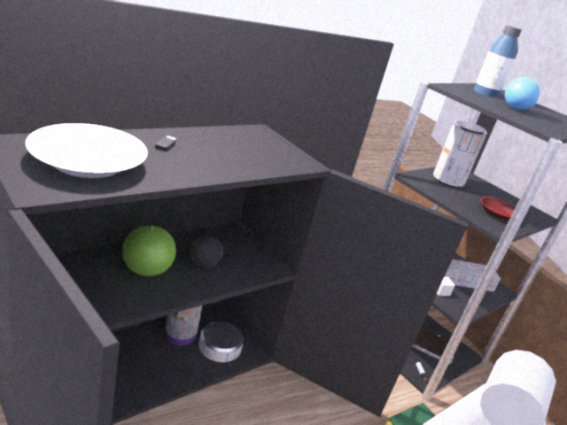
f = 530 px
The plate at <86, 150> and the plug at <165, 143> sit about 0.117 metres from each other.
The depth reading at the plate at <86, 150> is 0.723 metres.
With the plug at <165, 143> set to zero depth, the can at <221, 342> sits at 0.226 metres.
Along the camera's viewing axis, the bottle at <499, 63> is 0.963 metres out.
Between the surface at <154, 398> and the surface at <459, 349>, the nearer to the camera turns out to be the surface at <154, 398>.
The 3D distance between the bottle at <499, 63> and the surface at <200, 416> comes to 0.829 metres.
